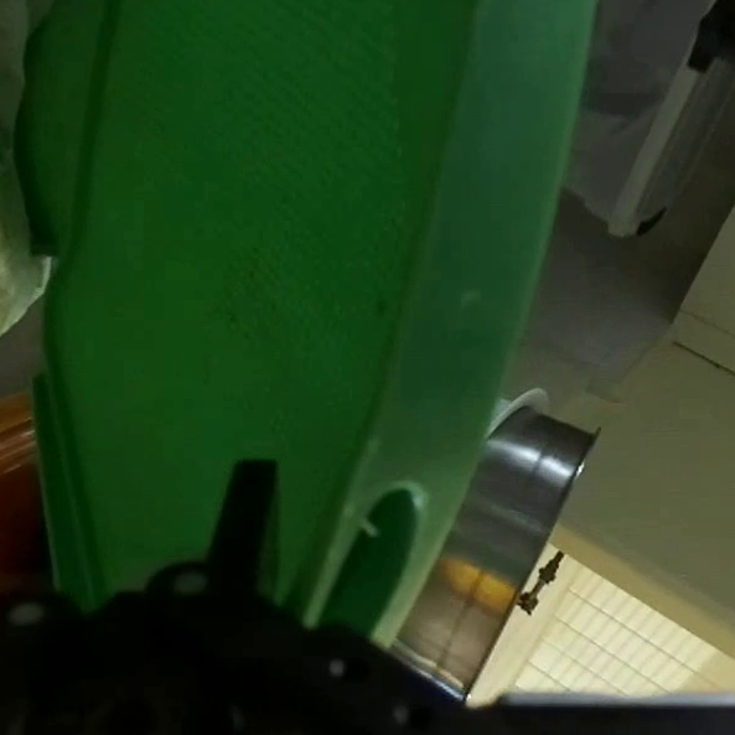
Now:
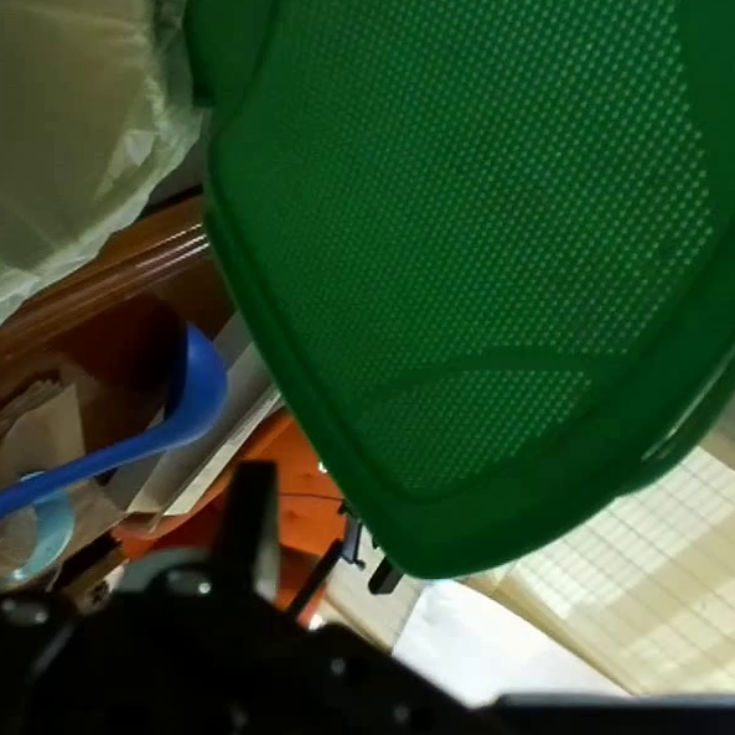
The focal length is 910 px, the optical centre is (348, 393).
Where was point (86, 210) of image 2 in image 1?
out of view
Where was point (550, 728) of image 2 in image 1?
on the gripper
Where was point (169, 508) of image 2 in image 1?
hidden
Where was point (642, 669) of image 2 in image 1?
out of view
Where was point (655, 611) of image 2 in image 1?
out of view
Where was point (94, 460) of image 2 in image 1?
out of view
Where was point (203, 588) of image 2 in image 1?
on the gripper
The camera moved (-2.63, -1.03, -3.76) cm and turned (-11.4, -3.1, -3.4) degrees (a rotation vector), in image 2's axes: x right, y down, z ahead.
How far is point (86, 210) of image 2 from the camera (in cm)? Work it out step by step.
Match in image 1: out of view, so can't triangulate
Depth by eye ≈ 33.1 cm
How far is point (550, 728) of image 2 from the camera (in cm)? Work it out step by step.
Match in image 1: it moves with the camera, so can't triangulate
Depth by eye ≈ 9.1 cm
